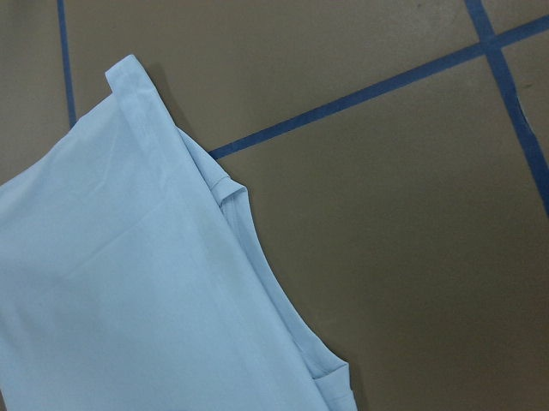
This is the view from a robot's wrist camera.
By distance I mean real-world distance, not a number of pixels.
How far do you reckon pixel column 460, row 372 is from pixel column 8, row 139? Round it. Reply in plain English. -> A string stretched from pixel column 460, row 372 to pixel column 8, row 139 would measure 0.53 m.
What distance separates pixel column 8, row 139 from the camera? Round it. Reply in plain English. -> Pixel column 8, row 139 lies at roughly 0.48 m from the camera.
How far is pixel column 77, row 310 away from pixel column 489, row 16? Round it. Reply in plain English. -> The distance of pixel column 77, row 310 from pixel column 489, row 16 is about 0.43 m.
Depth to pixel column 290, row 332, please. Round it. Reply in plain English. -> The depth of pixel column 290, row 332 is 0.30 m.
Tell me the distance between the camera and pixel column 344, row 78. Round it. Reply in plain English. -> From the lens, pixel column 344, row 78 is about 0.31 m away.
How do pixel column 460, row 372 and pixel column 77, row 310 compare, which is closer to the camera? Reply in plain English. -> Of pixel column 460, row 372 and pixel column 77, row 310, nearest the camera position is pixel column 460, row 372.
